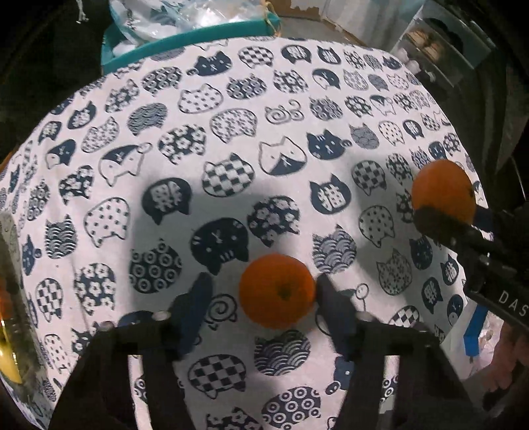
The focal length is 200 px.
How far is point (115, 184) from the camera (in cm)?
12.5
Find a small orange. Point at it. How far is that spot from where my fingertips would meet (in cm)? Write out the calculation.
Where the fingertips would meet: pixel (262, 276), depth ≈ 13.1 cm
Small orange: pixel (276, 285), depth ≈ 9.7 cm
Ahead = object depth − fingertip depth = 9.7 − 13.1 = -3.4 cm
Right of the fingertips ≈ 0.7 cm
Down from the fingertips ≈ -0.4 cm
Straight-line distance = √(ahead² + right² + down²) = √((-3.4)² + 0.7² + (-0.4)²) = 3.5 cm
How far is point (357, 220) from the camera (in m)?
0.16
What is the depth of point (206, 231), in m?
0.14
